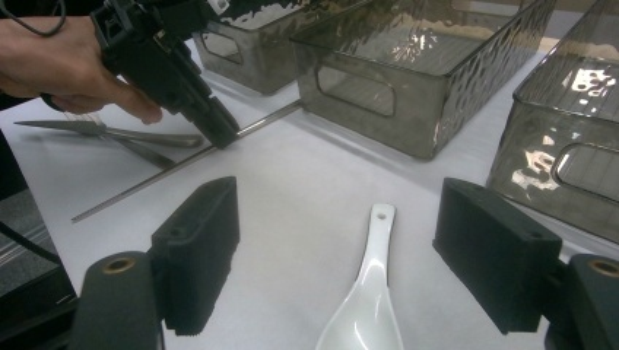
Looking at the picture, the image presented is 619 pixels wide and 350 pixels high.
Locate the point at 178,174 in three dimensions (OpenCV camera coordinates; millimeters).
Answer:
(-118, -1, 288)

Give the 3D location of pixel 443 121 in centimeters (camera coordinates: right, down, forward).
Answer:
(10.0, -4.0, 23.6)

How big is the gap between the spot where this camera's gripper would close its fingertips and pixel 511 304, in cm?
6.0

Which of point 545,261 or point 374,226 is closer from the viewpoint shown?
point 545,261

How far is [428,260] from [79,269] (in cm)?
24.1

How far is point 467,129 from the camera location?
0.287 meters

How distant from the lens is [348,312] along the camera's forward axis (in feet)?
0.584

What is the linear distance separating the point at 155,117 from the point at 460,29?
1.301ft

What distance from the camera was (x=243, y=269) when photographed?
210 mm

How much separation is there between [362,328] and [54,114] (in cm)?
44.4

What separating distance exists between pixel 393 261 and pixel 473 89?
0.156m

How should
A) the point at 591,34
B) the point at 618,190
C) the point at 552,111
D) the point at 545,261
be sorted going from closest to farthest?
the point at 545,261 < the point at 552,111 < the point at 618,190 < the point at 591,34

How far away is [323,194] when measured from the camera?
25.0 centimetres

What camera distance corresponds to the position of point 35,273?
1074 mm

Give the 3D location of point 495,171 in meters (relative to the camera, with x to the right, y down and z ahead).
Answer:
(0.128, -0.002, 0.217)

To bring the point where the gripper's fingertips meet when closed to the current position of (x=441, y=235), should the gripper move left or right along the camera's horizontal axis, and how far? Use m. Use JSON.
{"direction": "right", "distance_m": 0.035}

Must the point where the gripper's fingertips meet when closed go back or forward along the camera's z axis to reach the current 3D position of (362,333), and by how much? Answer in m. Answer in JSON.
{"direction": "forward", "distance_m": 0.060}

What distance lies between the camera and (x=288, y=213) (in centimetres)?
24.0

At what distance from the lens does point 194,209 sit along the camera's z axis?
0.075m

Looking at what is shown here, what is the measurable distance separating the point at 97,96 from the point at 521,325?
0.930 ft

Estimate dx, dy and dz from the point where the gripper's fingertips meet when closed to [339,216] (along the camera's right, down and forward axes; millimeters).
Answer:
(13, 24, 120)

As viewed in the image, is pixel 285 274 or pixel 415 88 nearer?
pixel 285 274

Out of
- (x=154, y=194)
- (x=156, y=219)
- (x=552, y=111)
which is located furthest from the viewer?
(x=154, y=194)

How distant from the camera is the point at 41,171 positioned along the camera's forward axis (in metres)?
0.315

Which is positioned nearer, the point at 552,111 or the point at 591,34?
the point at 552,111

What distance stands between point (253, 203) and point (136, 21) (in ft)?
0.501

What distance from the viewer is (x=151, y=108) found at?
26.4 cm
